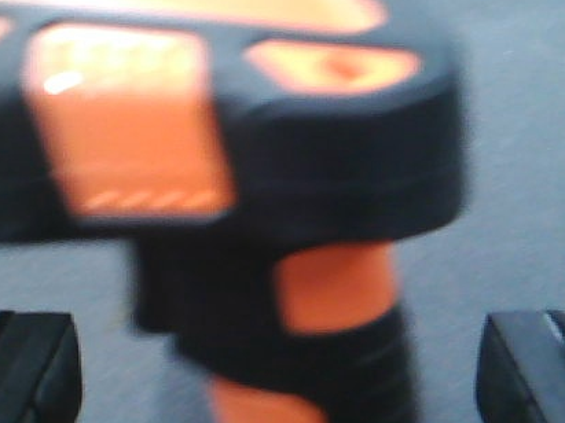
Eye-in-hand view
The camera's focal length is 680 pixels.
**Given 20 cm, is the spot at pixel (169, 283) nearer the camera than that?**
yep

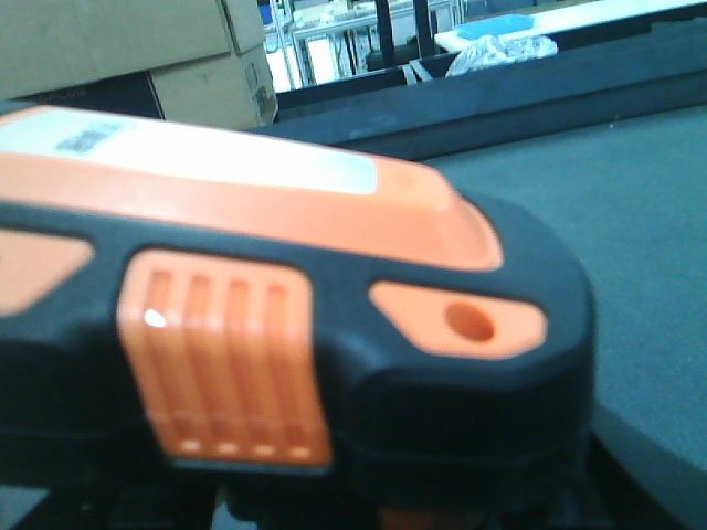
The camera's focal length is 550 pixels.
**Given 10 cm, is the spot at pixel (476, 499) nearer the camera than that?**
yep

